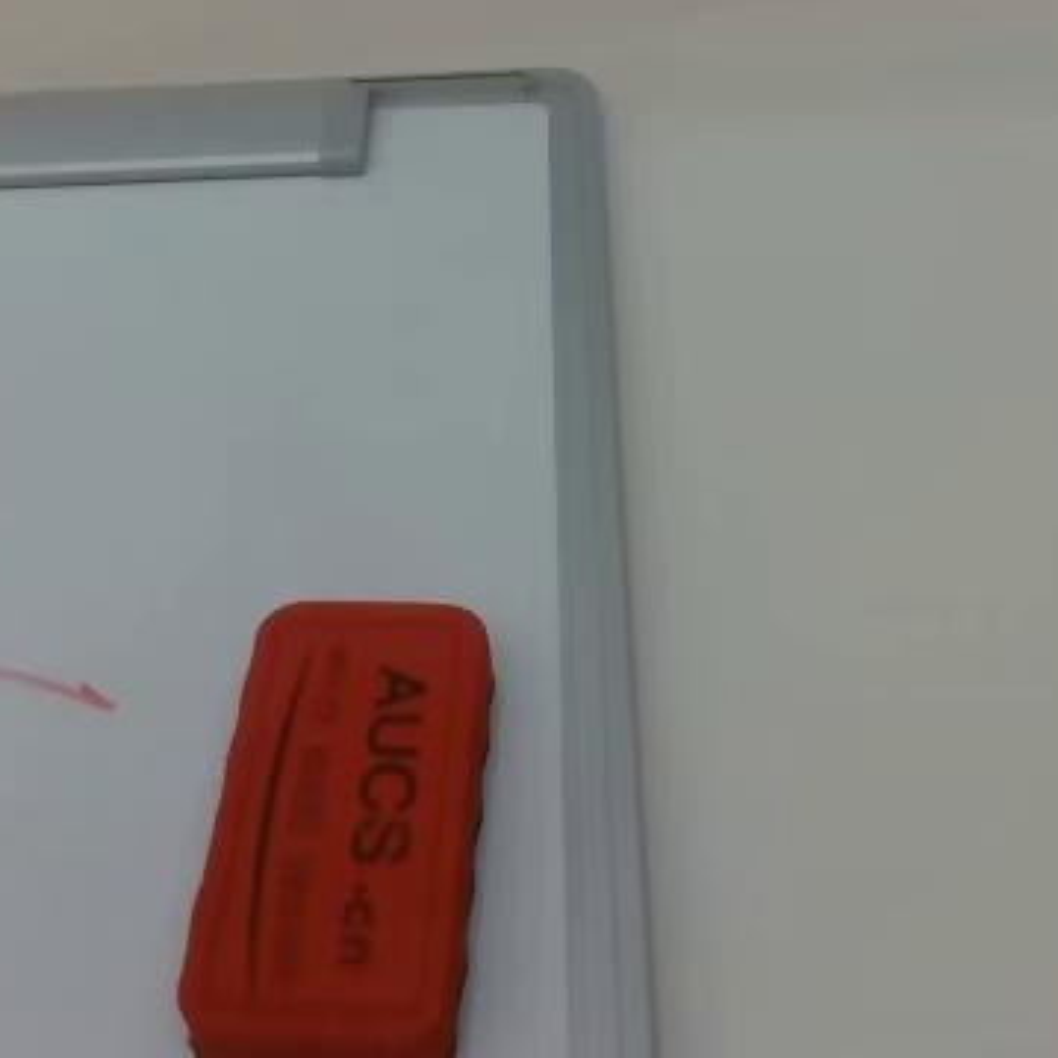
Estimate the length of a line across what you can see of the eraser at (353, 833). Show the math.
Real size ≈ 5.7 cm
Opposite edges: (216, 819), (477, 846)
Size in the image = √((477 - 216)² + (846 - 819)²) = 262 px
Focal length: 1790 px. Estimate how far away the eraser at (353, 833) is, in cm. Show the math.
Distance = focal length · real size / size in the image = 1790 · 5.7 / 262 = 38.9 cm
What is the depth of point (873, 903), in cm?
39.5
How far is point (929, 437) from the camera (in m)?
0.48
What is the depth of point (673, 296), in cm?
52.6
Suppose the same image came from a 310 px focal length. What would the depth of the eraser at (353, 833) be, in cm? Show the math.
Distance = focal length · real size / size in the image = 310 · 5.7 / 262 = 6.7 cm
